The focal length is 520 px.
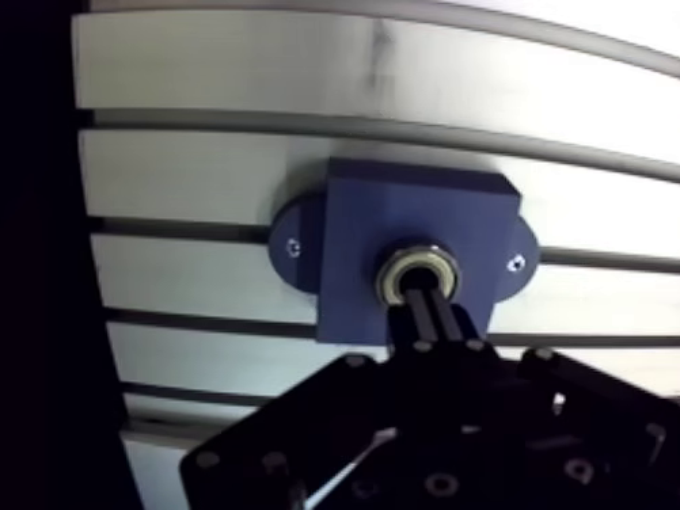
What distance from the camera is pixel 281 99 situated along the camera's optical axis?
0.641ft

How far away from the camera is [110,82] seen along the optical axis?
0.621 feet

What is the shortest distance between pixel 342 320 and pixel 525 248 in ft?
0.28

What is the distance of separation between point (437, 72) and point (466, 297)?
9.1 centimetres

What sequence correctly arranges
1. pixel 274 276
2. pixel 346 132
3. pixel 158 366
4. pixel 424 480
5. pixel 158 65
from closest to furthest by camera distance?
pixel 424 480, pixel 158 65, pixel 346 132, pixel 274 276, pixel 158 366

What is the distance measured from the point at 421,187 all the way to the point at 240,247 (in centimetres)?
8.6

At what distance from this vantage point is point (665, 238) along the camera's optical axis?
227mm

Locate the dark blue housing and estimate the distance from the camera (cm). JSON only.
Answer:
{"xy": [364, 204], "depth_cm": 19.1}

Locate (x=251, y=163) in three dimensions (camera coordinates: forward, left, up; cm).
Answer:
(20.9, 3.6, 3.7)

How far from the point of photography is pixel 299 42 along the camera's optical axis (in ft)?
0.61

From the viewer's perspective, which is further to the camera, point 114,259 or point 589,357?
point 589,357

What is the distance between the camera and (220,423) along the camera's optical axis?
279 mm

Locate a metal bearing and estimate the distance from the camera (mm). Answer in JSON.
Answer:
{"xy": [407, 262], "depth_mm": 195}

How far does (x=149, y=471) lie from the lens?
0.28 meters

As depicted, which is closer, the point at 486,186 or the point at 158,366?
the point at 486,186

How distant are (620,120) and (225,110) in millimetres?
170

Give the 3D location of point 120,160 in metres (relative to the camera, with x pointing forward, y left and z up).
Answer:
(0.206, 0.094, 0.040)

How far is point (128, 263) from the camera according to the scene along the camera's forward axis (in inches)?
9.05

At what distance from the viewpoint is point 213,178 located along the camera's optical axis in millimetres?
211
